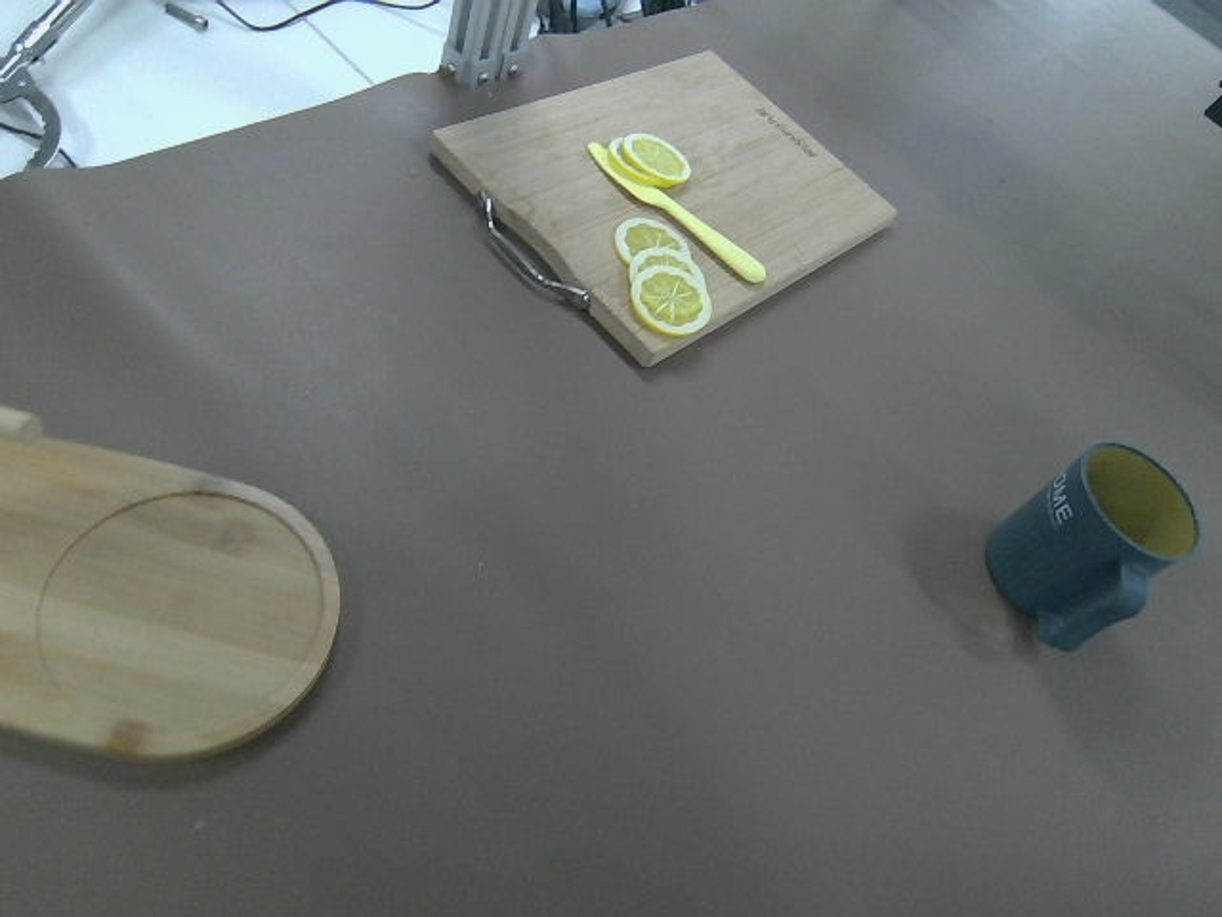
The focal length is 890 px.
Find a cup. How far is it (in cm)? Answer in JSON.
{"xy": [1075, 554], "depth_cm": 52.3}
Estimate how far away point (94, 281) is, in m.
0.502
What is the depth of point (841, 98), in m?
0.891
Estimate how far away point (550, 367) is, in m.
0.570
